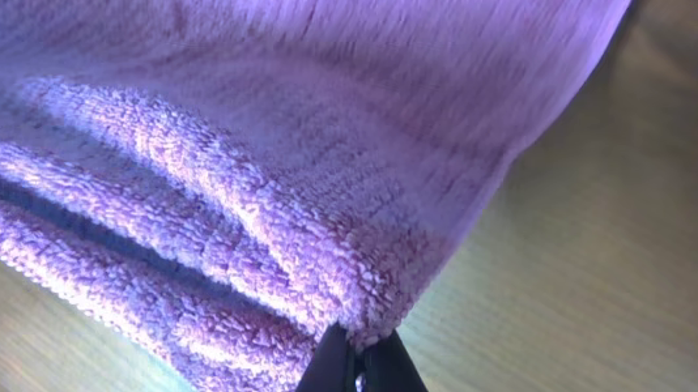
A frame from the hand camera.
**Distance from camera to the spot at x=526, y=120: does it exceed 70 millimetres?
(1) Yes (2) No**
(1) Yes

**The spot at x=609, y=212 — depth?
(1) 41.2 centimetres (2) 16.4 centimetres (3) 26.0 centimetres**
(2) 16.4 centimetres

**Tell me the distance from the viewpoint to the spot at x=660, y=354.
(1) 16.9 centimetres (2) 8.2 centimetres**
(1) 16.9 centimetres

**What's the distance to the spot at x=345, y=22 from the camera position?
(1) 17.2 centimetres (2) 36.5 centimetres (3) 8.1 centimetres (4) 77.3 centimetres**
(1) 17.2 centimetres

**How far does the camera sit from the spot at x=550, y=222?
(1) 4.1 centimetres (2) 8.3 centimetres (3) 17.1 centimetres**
(3) 17.1 centimetres

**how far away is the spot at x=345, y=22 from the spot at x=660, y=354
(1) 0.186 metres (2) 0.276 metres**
(1) 0.186 metres

